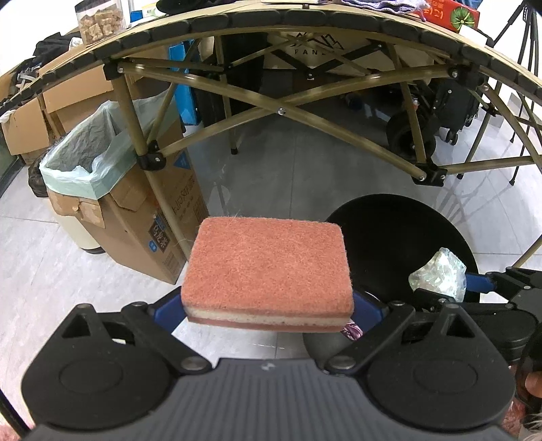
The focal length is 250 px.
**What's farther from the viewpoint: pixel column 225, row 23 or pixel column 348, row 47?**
pixel column 348, row 47

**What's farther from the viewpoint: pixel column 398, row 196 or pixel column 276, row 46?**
pixel column 276, row 46

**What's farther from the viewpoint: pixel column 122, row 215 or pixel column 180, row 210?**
pixel column 180, row 210

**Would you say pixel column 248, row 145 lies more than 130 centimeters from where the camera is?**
no

